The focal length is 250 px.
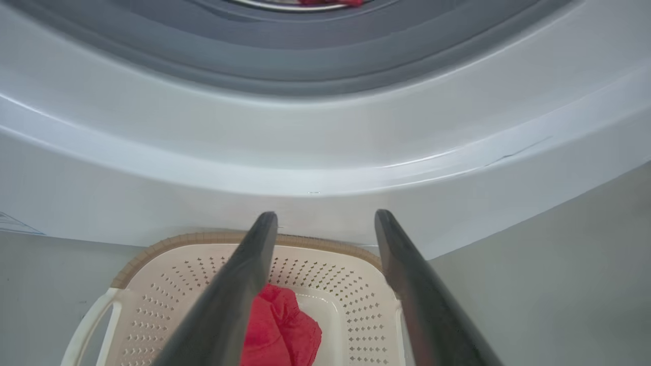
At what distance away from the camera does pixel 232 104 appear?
171 mm

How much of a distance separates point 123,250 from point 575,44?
0.426 m

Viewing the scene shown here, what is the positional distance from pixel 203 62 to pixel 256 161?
0.083 m

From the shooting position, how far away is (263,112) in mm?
176

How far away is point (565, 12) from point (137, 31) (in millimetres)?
234

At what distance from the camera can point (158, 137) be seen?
0.189 meters

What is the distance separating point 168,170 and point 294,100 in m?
0.122

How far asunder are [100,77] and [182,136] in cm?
6.0

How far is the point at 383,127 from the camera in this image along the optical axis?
185 millimetres

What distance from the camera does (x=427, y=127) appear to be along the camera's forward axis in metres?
0.185

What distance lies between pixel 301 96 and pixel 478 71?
0.114m

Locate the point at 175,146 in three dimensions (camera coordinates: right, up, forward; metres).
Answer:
(-0.120, 0.040, 0.194)

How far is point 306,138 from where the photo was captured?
194mm

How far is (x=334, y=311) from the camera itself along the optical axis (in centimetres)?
33.2

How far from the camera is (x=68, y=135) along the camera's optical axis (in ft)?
0.571

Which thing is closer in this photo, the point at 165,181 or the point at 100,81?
the point at 100,81

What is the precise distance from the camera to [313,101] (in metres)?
0.171

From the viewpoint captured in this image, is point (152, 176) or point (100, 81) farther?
point (152, 176)

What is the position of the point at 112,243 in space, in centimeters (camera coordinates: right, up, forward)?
(-23.7, -5.3, 26.5)

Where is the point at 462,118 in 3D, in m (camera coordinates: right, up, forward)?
(0.099, 0.057, 0.177)
